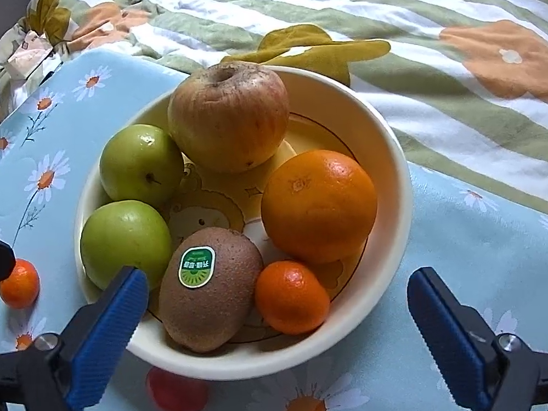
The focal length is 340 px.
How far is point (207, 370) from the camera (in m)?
0.129
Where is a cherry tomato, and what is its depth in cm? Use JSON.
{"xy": [180, 398], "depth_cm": 13.5}
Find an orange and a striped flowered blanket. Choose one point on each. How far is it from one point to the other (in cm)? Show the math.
Orange: at (321, 199), depth ≈ 14.9 cm
Striped flowered blanket: at (503, 83), depth ≈ 44.9 cm
Difference in the image plane ≈ 39.8 cm
Depth difference = 44.9 - 14.9 = 30.0 cm
Total distance = √(difference in the image plane² + depth difference²) = √(39.8² + 30.0²) = 49.8 cm
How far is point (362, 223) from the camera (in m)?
0.149
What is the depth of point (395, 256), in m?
0.145
